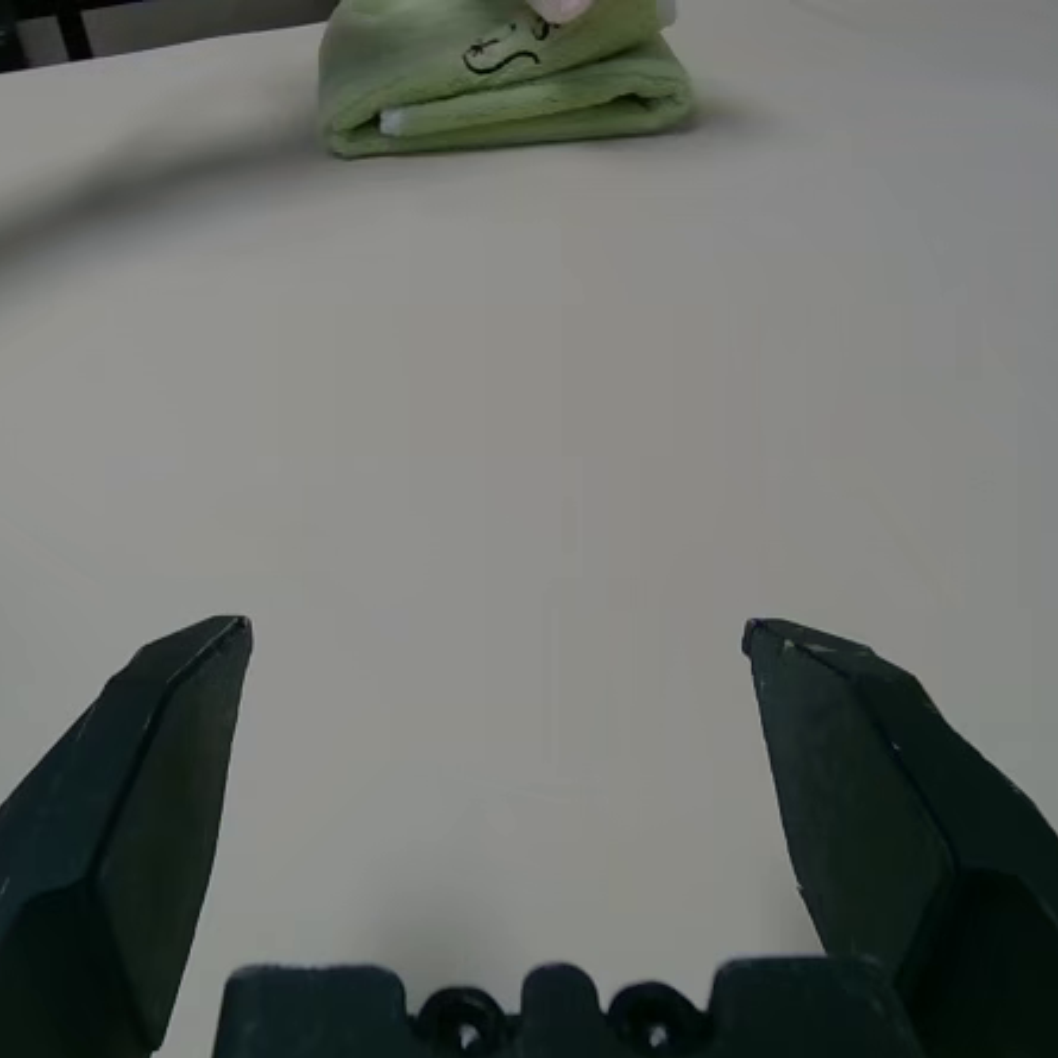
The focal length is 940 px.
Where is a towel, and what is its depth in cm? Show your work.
Pixel: (417, 72)
Opposite edges: (319, 78), (685, 78)
Size in the image = 685 - 319 = 366 px
Actual size ≈ 17.4 cm
Depth = focal length · actual size / size in the image = 940 · 17.4 / 366 = 44.7 cm
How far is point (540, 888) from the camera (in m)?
0.17
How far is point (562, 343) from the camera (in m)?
0.31
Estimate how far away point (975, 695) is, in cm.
20.0
